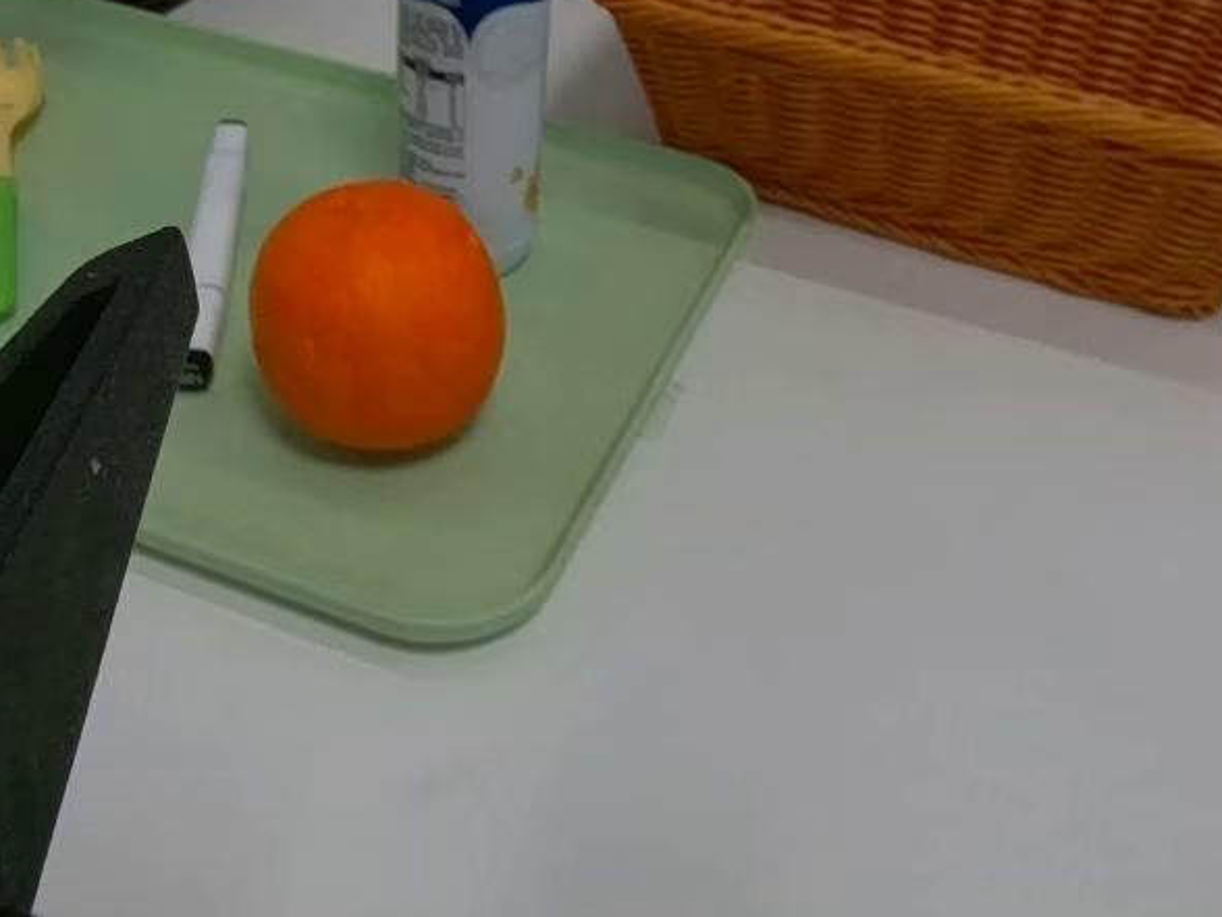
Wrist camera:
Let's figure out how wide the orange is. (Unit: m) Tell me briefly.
0.070 m or so.
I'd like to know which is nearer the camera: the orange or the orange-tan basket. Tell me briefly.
The closer one is the orange.
